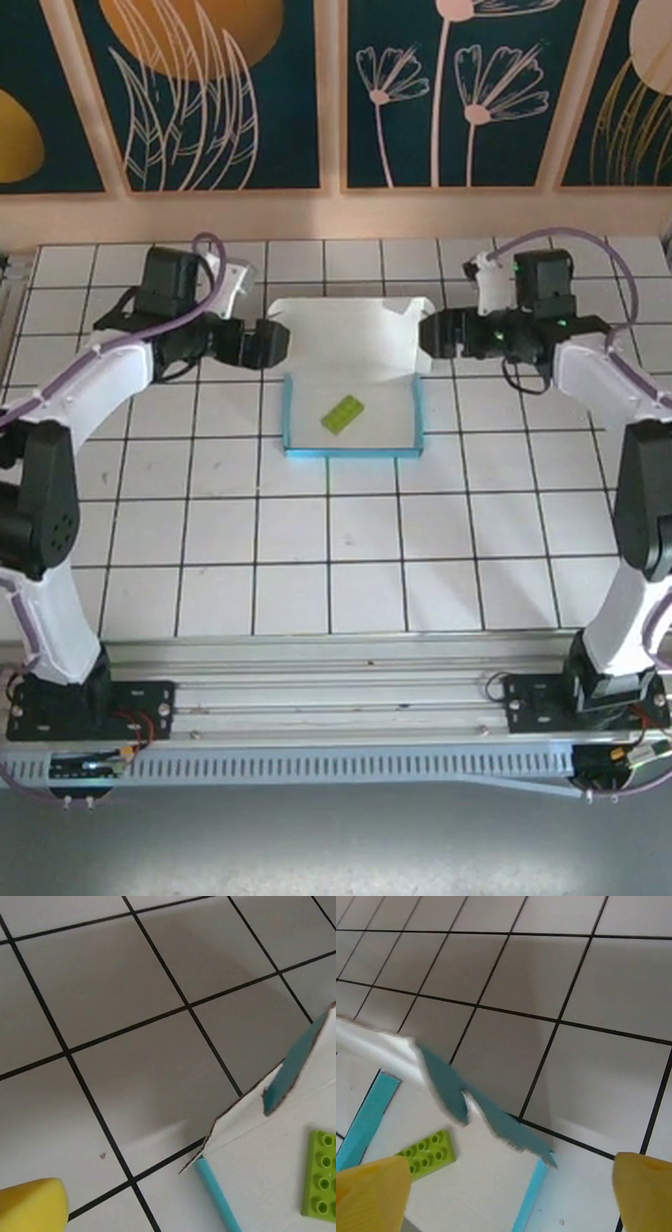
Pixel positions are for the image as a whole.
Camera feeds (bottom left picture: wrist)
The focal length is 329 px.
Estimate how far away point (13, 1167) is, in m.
0.198
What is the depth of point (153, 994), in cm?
26.4
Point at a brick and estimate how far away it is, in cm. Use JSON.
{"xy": [329, 1174], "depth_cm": 24.5}
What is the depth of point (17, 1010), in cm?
23.0
